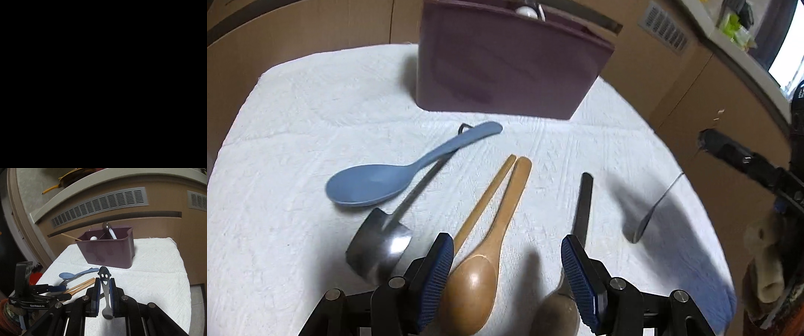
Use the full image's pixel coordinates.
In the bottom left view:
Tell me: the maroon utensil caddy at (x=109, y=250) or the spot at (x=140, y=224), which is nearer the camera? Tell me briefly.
the maroon utensil caddy at (x=109, y=250)
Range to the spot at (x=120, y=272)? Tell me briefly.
Close to 26.3 cm.
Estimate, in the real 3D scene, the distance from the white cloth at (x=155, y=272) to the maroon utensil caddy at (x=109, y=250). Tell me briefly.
roughly 14.7 cm
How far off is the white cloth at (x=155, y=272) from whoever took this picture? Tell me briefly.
Roughly 21.4 cm from the viewpoint.
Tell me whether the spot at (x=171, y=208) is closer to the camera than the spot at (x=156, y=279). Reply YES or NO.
NO.
